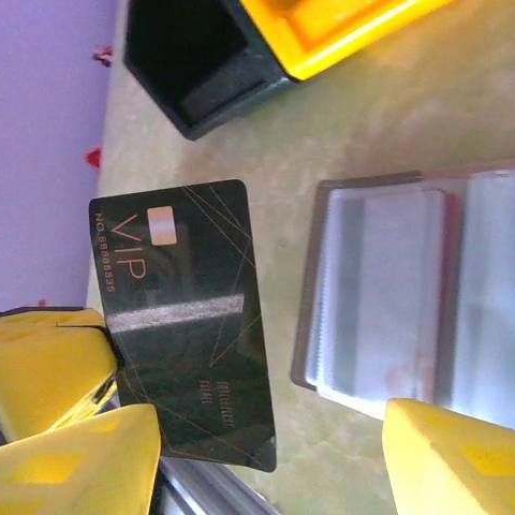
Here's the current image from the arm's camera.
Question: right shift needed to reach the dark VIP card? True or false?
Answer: false

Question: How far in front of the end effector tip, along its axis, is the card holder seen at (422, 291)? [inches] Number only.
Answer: 2.6

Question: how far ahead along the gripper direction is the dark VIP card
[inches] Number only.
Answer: 1.4

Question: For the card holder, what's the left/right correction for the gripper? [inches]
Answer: 2.2 right

